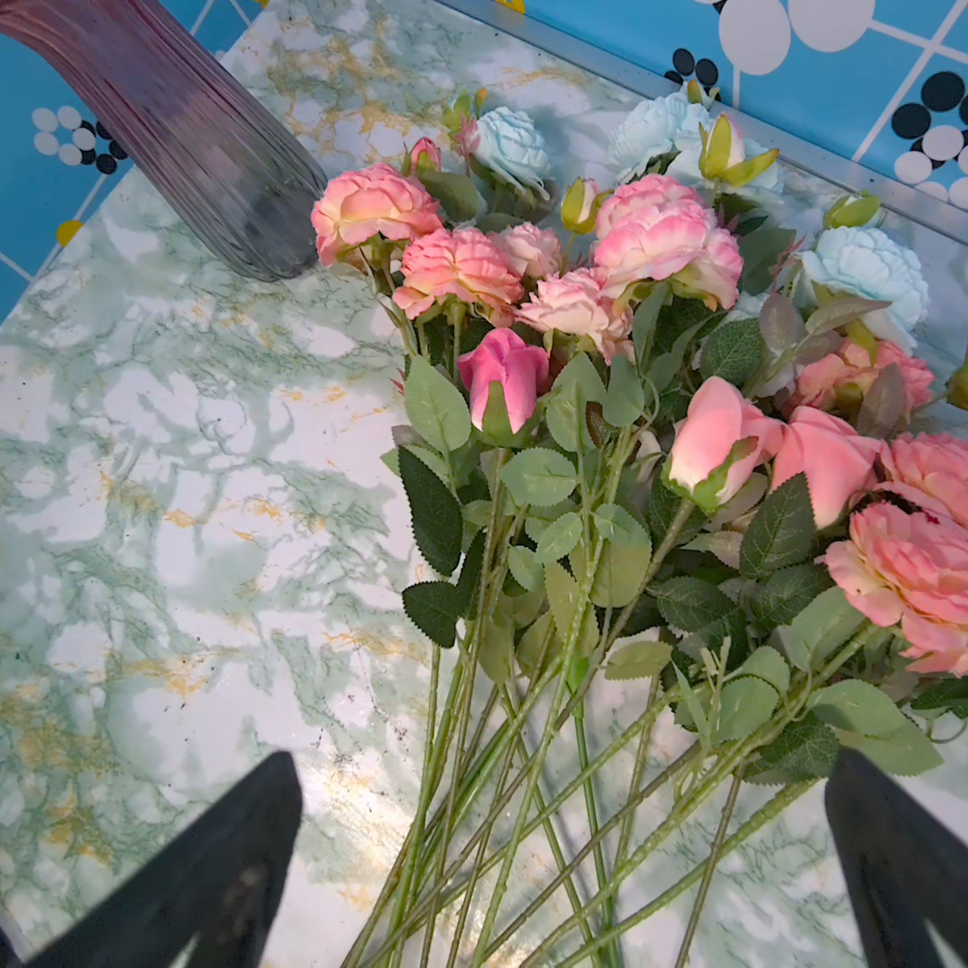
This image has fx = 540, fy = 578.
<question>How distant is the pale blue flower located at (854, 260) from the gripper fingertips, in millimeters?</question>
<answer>271 mm.</answer>
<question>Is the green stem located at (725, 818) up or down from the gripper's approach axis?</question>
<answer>Down.</answer>
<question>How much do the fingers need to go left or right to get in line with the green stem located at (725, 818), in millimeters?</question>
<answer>Right: 93 mm.</answer>
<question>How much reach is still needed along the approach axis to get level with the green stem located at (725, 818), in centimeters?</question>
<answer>12.1 cm.</answer>
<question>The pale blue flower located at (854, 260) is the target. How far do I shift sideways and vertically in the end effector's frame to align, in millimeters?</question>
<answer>Right: 147 mm / up: 56 mm.</answer>
